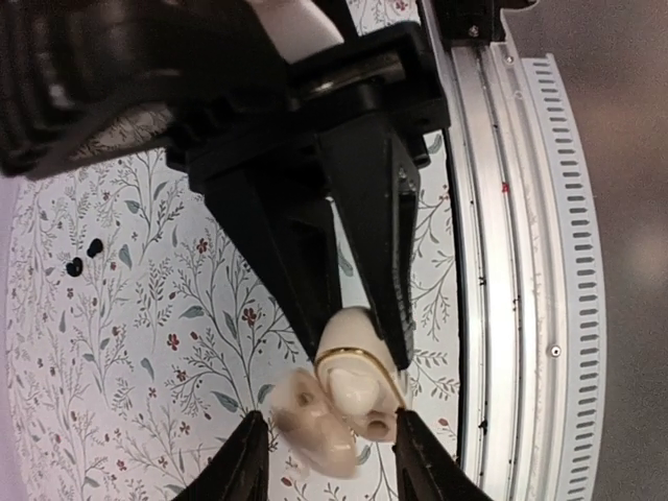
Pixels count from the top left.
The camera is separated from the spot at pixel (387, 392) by 10.1 centimeters.
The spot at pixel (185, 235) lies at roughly 35.2 centimeters from the camera.
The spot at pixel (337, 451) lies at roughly 10.2 centimeters from the camera.
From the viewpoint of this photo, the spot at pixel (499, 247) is 27.4 centimeters away.
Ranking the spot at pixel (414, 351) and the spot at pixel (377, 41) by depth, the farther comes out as the spot at pixel (414, 351).
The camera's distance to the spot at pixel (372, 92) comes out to 9.2 centimeters.
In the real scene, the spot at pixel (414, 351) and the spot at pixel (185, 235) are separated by 25.3 centimeters, point to point.
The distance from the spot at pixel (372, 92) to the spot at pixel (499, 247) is 22.7 centimeters.
